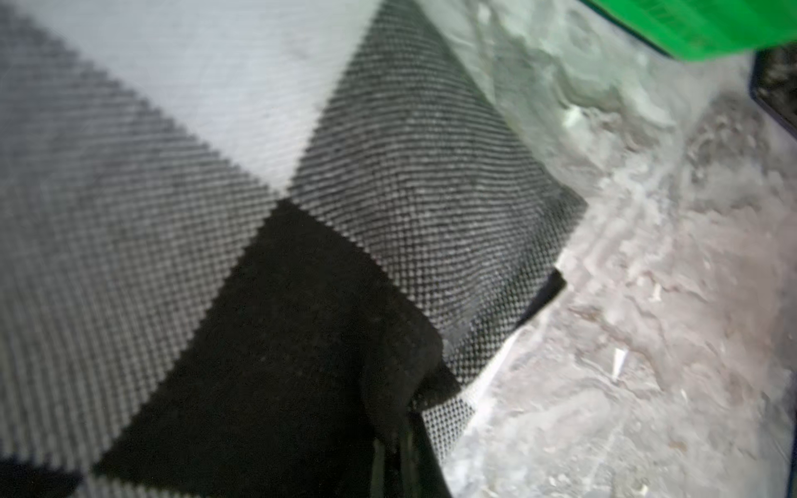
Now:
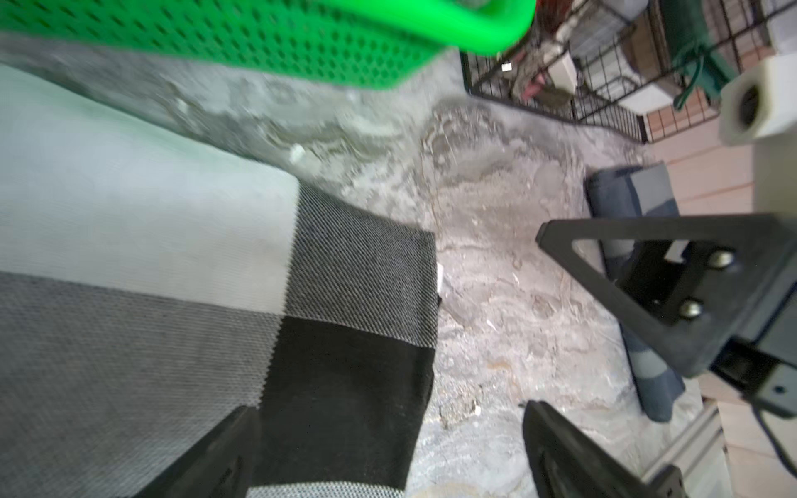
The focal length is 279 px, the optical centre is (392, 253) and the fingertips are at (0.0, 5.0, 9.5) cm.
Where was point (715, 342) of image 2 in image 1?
out of view
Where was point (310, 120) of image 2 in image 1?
[596, 77]
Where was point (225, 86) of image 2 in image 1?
[531, 1]
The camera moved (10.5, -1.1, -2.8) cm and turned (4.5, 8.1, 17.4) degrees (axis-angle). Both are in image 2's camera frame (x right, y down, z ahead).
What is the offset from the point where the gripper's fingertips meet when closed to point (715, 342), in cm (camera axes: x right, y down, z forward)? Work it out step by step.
Match in image 1: out of view, so can't triangulate
Depth ≈ 10.6 cm
Right of the camera ≈ 12.3 cm
Down from the camera ≈ 3.2 cm
Offset = (right, down, depth) - fingertips = (12.3, 3.2, 10.6) - (0.0, 5.0, 9.5) = (12.3, -1.8, 1.1) cm
Would the fingertips close on that exact spot? no
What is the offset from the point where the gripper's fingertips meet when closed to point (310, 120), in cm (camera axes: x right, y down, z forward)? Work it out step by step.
Match in image 1: (596, 77)
Lens distortion: small
With the camera's turn undone = (596, 77) rotated by (-4.5, -8.1, -17.4) degrees = (484, 77)
Parallax in x = 484 - 310 = 174 px
Pixels from centre = 484 - 392 = 92 px
Depth = (focal length · move right - pixels from centre · move ahead) / parallax = (279 · 10.5 - 92 · (-2.8)) / 174 = (2929.5 - (-257.6)) / 174 = 3187.1 / 174 = 18.3 cm
Right of the camera ≈ -5.4 cm
Down from the camera ≈ -8.2 cm
Offset = (right, down, depth) - fingertips = (-5.4, -8.2, 18.3) - (0.0, 5.0, 9.5) = (-5.4, -13.2, 8.8) cm
Would the fingertips close on that exact spot? no
